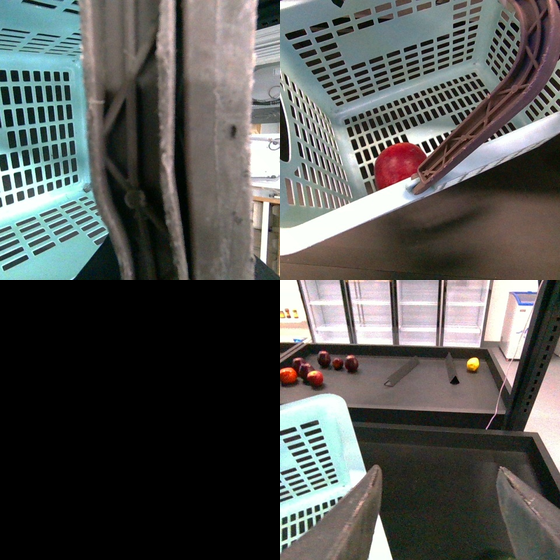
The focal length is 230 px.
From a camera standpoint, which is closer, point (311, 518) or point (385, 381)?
point (311, 518)

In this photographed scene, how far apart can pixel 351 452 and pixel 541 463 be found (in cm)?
64.2

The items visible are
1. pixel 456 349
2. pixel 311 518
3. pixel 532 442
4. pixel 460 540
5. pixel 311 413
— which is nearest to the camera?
pixel 311 413

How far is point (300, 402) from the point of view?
1.037 feet

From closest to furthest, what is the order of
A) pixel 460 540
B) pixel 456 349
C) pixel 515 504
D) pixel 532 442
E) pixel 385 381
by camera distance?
pixel 515 504
pixel 460 540
pixel 532 442
pixel 385 381
pixel 456 349

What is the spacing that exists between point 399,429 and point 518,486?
2.367 feet

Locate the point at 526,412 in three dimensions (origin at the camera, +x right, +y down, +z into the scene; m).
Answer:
(0.352, -0.026, 0.762)

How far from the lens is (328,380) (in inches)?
49.17

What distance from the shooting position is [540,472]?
70.2cm

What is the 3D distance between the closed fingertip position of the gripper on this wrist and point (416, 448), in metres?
0.722

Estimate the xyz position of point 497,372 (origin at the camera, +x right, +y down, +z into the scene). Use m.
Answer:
(0.411, -0.248, 1.227)

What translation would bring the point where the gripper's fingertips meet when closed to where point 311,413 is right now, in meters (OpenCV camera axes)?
(-0.159, -0.033, 0.223)

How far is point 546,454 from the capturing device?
0.719 metres

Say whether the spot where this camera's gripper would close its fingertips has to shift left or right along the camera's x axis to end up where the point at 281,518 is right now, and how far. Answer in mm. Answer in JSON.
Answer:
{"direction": "left", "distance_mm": 253}

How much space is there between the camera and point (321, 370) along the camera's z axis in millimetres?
1350

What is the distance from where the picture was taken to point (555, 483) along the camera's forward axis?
2.042 feet

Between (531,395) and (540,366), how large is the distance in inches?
4.06

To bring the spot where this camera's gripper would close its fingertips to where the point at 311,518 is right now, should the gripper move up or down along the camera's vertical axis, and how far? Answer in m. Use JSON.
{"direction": "down", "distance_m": 0.151}

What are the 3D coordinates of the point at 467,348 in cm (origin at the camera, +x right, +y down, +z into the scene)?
(29.9, -45.6, 148.5)

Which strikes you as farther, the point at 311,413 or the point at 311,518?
the point at 311,518

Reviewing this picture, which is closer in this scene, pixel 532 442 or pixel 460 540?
pixel 460 540

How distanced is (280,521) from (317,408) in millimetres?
233

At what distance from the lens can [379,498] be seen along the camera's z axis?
0.316ft

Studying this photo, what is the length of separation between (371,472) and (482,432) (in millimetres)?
738

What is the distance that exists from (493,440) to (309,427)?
618mm

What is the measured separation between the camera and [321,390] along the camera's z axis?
1.165 metres

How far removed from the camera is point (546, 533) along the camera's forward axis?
0.066 meters
